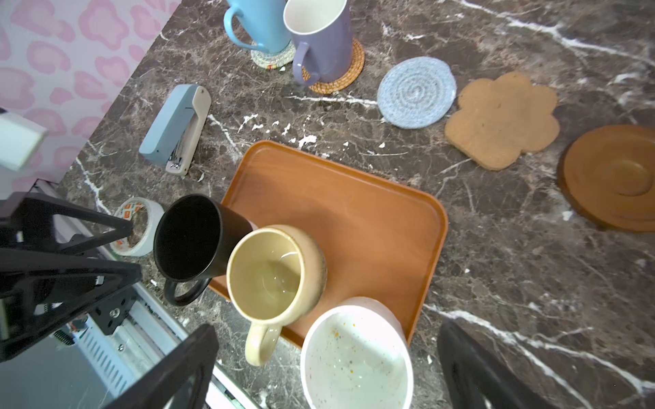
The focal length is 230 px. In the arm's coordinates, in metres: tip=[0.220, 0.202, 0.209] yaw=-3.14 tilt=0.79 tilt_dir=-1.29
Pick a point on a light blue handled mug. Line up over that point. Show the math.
Light blue handled mug: at (258, 14)
Spot straight below the gripper: (357, 305)
Error right in the picture ≈ -0.132 m
Error up in the picture ≈ 0.372 m
Picture right, in the arm's axes = (cos(yaw), sin(yaw)) = (cos(-3.14), sin(-3.14)) = (-1.000, -0.002)
Picture up, in the arm's axes = (-sin(yaw), cos(yaw)) = (0.002, -1.000)
Move = error right × picture right + error up × picture up = -0.132 × (-1.000, -0.002) + 0.372 × (0.002, -1.000) = (0.133, -0.372) m
Target = tip + move = (0.220, 0.202) + (0.133, -0.372) = (0.353, -0.170) m
Length of the move = √(0.133² + (-0.372)²) = 0.395 m
Lined up already (within 0.02 m)? 0.395 ≥ 0.02, so no
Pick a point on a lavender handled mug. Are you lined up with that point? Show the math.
Lavender handled mug: at (317, 20)
Spot straight below the gripper: (357, 305)
Error right in the picture ≈ -0.044 m
Error up in the picture ≈ 0.350 m
Picture right, in the arm's axes = (cos(yaw), sin(yaw)) = (cos(-3.14), sin(-3.14)) = (-1.000, -0.002)
Picture up, in the arm's axes = (-sin(yaw), cos(yaw)) = (0.002, -1.000)
Move = error right × picture right + error up × picture up = -0.044 × (-1.000, -0.002) + 0.350 × (0.002, -1.000) = (0.045, -0.350) m
Target = tip + move = (0.220, 0.202) + (0.045, -0.350) = (0.265, -0.148) m
Length of the move = √(0.045² + (-0.350)²) = 0.353 m
Lined up (within 0.02 m)? 0.353 ≥ 0.02, so no
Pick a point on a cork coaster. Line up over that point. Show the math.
Cork coaster: at (503, 122)
Spot straight below the gripper: (357, 305)
Error right in the picture ≈ 0.178 m
Error up in the picture ≈ 0.191 m
Picture right, in the arm's axes = (cos(yaw), sin(yaw)) = (cos(-3.14), sin(-3.14)) = (-1.000, -0.002)
Picture up, in the arm's axes = (-sin(yaw), cos(yaw)) = (0.002, -1.000)
Move = error right × picture right + error up × picture up = 0.178 × (-1.000, -0.002) + 0.191 × (0.002, -1.000) = (-0.178, -0.191) m
Target = tip + move = (0.220, 0.202) + (-0.178, -0.191) = (0.042, 0.011) m
Length of the move = √((-0.178)² + (-0.191)²) = 0.261 m
Lined up already (within 0.02 m)? 0.261 ≥ 0.02, so no
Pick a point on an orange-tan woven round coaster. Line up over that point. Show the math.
Orange-tan woven round coaster: at (326, 88)
Spot straight below the gripper: (357, 305)
Error right in the picture ≈ -0.049 m
Error up in the picture ≈ 0.292 m
Picture right, in the arm's axes = (cos(yaw), sin(yaw)) = (cos(-3.14), sin(-3.14)) = (-1.000, -0.002)
Picture up, in the arm's axes = (-sin(yaw), cos(yaw)) = (0.002, -1.000)
Move = error right × picture right + error up × picture up = -0.049 × (-1.000, -0.002) + 0.292 × (0.002, -1.000) = (0.050, -0.292) m
Target = tip + move = (0.220, 0.202) + (0.050, -0.292) = (0.270, -0.090) m
Length of the move = √(0.050² + (-0.292)²) = 0.296 m
Lined up already (within 0.02 m)? 0.296 ≥ 0.02, so no
